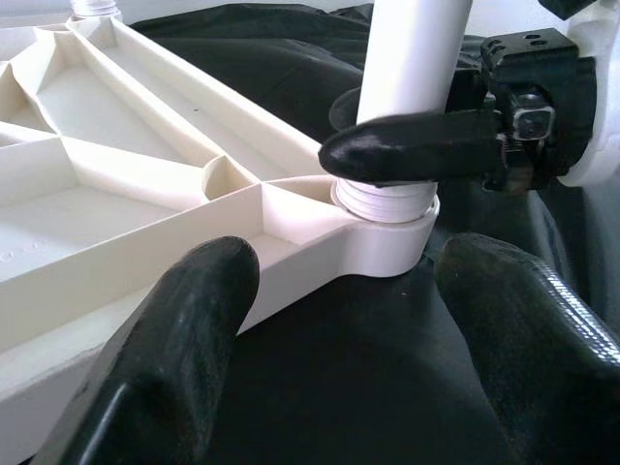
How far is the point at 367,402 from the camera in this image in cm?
14.3

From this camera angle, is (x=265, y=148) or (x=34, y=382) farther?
(x=265, y=148)

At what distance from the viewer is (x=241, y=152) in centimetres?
23.4

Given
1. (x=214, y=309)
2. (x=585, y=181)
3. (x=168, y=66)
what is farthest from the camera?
(x=168, y=66)

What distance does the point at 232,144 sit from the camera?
24.2 centimetres

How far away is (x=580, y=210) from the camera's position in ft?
0.78

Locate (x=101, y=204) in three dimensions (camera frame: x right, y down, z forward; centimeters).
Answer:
(-10.7, -1.3, 20.0)

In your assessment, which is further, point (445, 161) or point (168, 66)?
point (168, 66)

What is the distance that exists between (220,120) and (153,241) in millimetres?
147

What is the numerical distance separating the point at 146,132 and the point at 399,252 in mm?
187

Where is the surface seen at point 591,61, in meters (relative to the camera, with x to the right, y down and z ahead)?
(0.090, -0.055, 0.127)

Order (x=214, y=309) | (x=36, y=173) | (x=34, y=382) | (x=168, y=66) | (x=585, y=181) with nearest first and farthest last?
(x=214, y=309)
(x=34, y=382)
(x=585, y=181)
(x=36, y=173)
(x=168, y=66)

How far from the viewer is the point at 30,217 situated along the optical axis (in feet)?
0.63

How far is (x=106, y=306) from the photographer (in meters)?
0.14

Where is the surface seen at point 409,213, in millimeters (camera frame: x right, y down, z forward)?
(40, -7, 164)

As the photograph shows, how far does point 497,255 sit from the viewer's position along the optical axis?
80 millimetres

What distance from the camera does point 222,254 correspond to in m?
0.08

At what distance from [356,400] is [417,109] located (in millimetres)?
109

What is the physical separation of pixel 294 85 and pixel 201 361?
0.33 meters

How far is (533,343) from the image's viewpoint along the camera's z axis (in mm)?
65

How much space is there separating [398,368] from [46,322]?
125mm

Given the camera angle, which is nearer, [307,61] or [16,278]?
[16,278]

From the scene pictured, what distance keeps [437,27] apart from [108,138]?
21.1 centimetres
